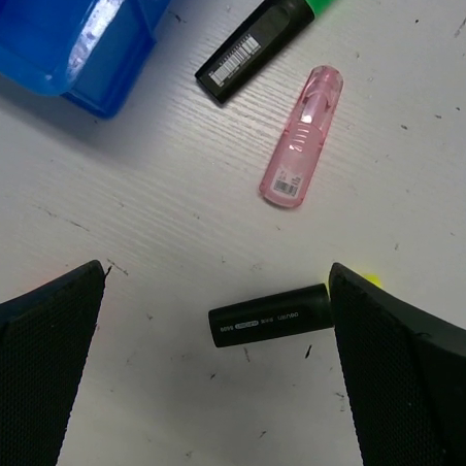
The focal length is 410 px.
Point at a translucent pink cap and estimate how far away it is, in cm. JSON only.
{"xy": [286, 182], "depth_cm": 23.2}
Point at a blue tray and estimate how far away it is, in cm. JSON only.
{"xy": [59, 36], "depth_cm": 23.2}
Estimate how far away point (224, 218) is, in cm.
24.8
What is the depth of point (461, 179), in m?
0.248
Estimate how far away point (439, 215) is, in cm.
25.0
